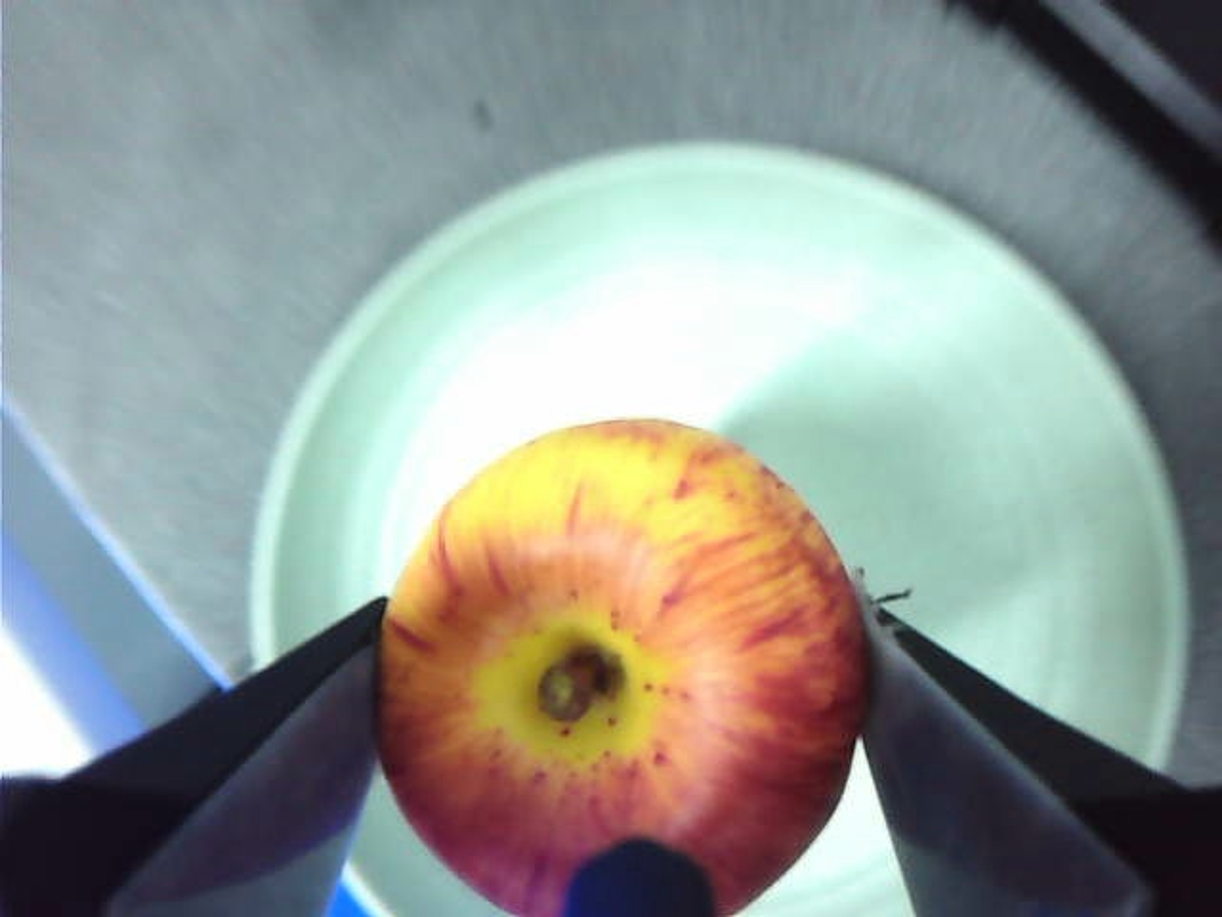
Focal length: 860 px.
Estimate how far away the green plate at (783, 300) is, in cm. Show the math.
Actual size ~ 19.2 cm
Edges: (311, 382), (1166, 480)
Size in pixels = sqrt((1166 - 311)**2 + (480 - 382)**2) = 861 px
Depth = focal length * actual size / size in pixels = 860 * 19.2 / 861 = 19.2 cm
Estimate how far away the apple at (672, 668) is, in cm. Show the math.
Actual size ~ 6.3 cm
Edges: (380, 668), (865, 668)
Size in pixels = 865 - 380 = 485 px
Depth = focal length * actual size / size in pixels = 860 * 6.3 / 485 = 11.2 cm
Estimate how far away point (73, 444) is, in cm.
24.0
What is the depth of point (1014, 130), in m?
0.21
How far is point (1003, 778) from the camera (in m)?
0.09
